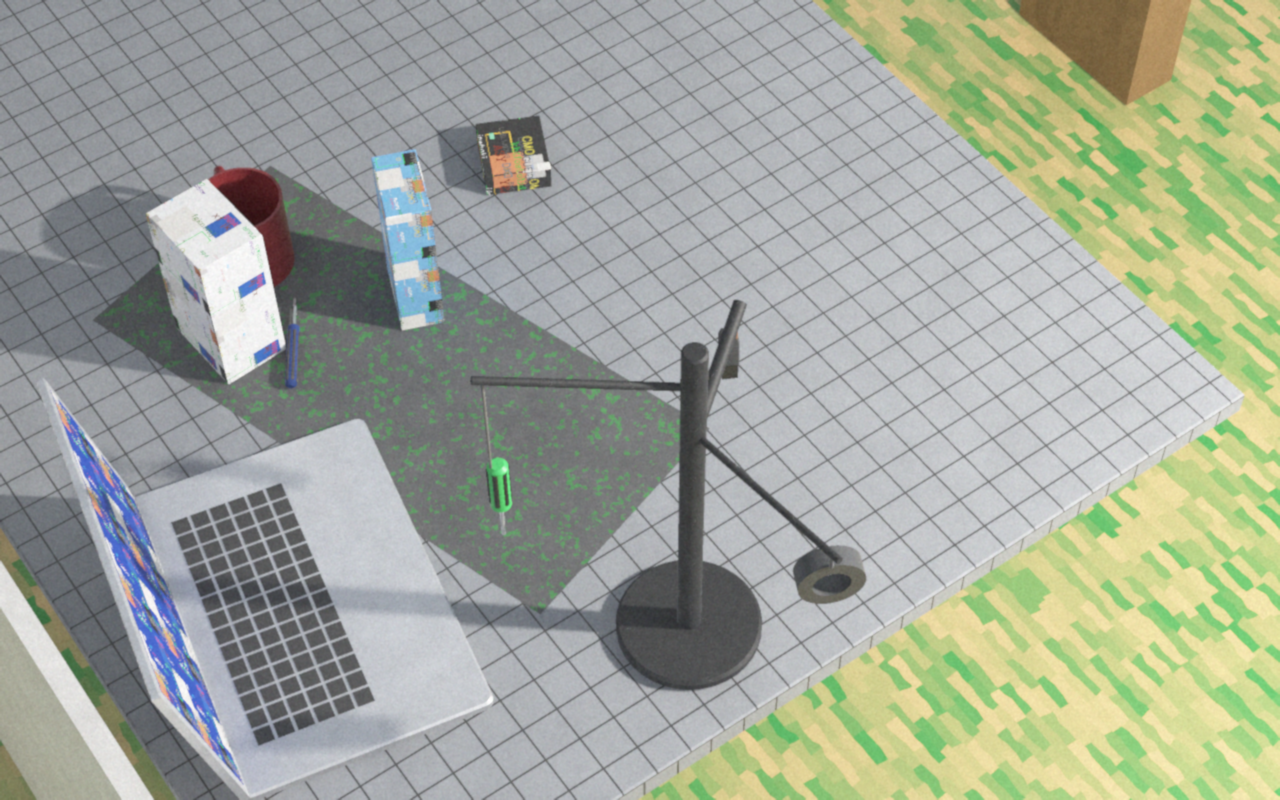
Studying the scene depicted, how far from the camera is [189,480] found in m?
2.185

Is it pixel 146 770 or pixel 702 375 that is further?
pixel 146 770

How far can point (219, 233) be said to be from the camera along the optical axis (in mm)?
2157

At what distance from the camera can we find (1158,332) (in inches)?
90.70

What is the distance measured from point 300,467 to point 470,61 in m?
0.586

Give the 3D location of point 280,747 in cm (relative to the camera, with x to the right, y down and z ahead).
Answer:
(-32.1, 31.0, 201.1)

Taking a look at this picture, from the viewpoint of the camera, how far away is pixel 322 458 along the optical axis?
2.200 m

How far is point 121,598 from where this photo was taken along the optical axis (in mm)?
1858

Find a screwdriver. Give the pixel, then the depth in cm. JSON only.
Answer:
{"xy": [292, 350], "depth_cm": 228.0}

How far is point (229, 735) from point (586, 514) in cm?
40.1

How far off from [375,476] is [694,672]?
1.239ft

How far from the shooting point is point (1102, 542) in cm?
326.1

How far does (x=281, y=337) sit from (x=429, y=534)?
0.278 m

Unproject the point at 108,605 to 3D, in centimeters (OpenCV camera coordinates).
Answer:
(-50.0, 19.3, 211.5)

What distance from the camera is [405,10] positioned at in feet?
8.512

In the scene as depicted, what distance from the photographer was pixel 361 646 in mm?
2073

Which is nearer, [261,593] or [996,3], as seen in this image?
[261,593]

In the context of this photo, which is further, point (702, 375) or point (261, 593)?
point (261, 593)
